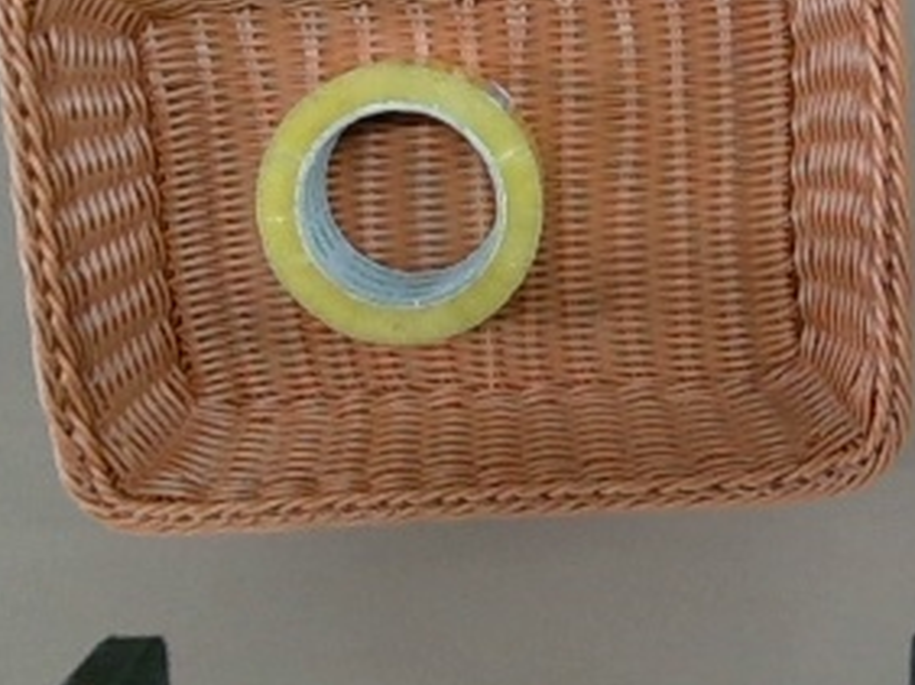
Prompt: Before grasping, the arm should get the brown basket located at (695, 345) into the image centre. Should the camera yaw right or left?
Response: right

Prompt: If a lid made to fit the tape were put over the brown basket located at (695, 345), would it be too small?
Response: yes

Prompt: If someone subtracted the length of the brown basket located at (695, 345) from the length of the tape and got a negative number, did they make an error?
Response: no

